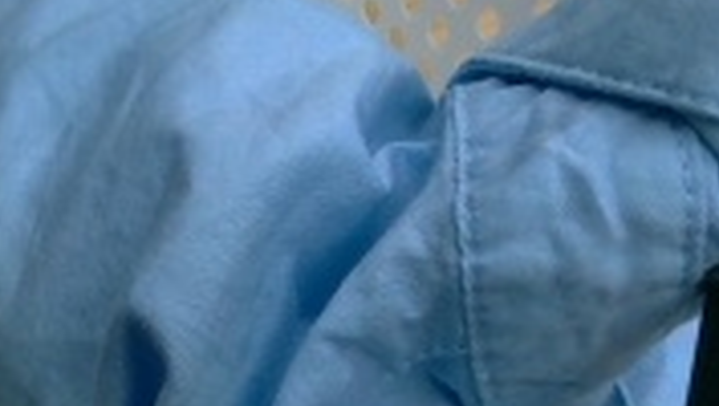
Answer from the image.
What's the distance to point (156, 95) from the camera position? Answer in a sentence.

Along the camera's viewing axis, point (156, 95) is 10.6 centimeters out.

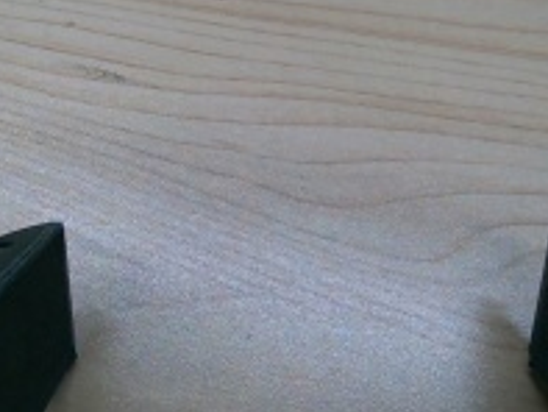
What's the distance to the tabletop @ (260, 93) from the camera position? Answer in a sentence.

Along the camera's viewing axis, the tabletop @ (260, 93) is 16.5 centimeters out.

